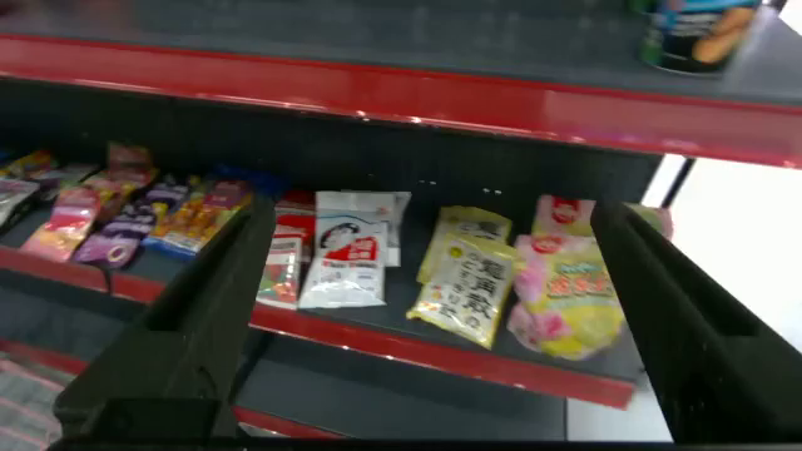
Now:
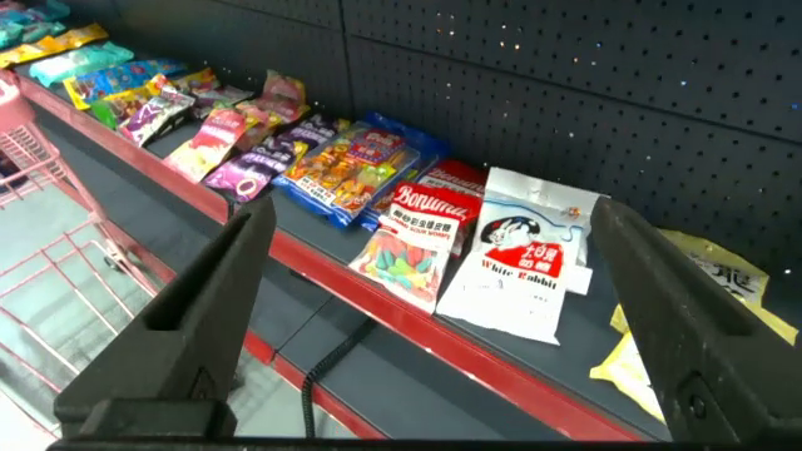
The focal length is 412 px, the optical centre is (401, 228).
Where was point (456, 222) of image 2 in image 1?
[299, 239]
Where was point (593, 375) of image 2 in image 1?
[409, 316]
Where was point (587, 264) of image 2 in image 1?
[398, 245]
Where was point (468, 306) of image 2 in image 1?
[320, 297]
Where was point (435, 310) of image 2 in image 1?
[297, 306]
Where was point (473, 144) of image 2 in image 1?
[304, 174]
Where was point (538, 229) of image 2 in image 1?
[358, 229]
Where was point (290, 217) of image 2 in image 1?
[165, 270]
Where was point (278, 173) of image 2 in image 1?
[145, 234]
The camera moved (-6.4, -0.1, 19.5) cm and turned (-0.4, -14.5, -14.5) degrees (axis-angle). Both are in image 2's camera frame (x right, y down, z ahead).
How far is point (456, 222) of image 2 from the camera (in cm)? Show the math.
Match in image 1: (299, 239)
Lens distortion: small
Without the rotation = (299, 239) rotated by (0.4, 14.5, 14.5) degrees = (405, 224)
Shift in x = 405 − 456 = -51 px
Pixels from centre = 405 − 401 = 4 px
Depth = (focal length × move right − pixels from centre × move ahead) ÷ shift = (412 × (-6.4) − 4 × 19.5) ÷ (-51) = (-2636.8 − 78) ÷ (-51) = -2714.8 ÷ (-51) = 53.2 cm
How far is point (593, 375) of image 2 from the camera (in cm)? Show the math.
Match in image 1: (409, 316)
Lens distortion: small
Without the rotation = (409, 316) rotated by (0.4, 14.5, 14.5) degrees = (492, 328)
Shift in x = 492 − 593 = -101 px
Pixels from centre = 492 − 401 = 91 px
Depth = (focal length × move right − pixels from centre × move ahead) ÷ shift = (412 × (-6.4) − 91 × 19.5) ÷ (-101) = (-2636.8 − 1774.5) ÷ (-101) = -4411.3 ÷ (-101) = 43.7 cm
